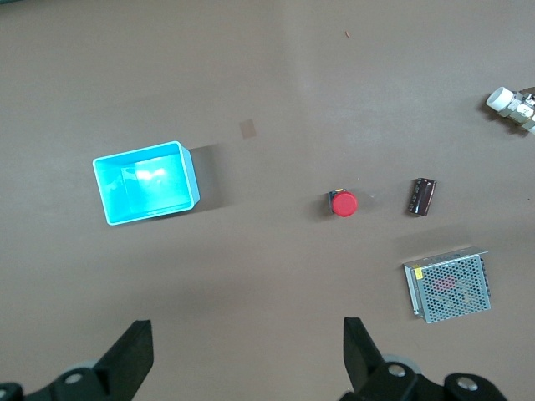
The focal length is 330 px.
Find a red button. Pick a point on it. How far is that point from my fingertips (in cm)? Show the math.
Where the fingertips would meet: pixel (249, 326), depth ~ 16.4 cm
Red button: pixel (342, 205), depth ~ 49.2 cm
Forward = object depth - fingertip depth = 49.2 - 16.4 = 32.8 cm
Right of the fingertips ~ 12.0 cm
Down from the fingertips ~ -6.1 cm
Total distance = sqrt(forward**2 + right**2 + down**2) = sqrt(32.8**2 + 12.0**2 + (-6.1)**2) = 35.5 cm
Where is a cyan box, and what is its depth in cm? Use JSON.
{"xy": [192, 180], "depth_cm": 54.3}
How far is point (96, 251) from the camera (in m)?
0.591
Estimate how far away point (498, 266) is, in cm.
56.8
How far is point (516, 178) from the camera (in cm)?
55.4
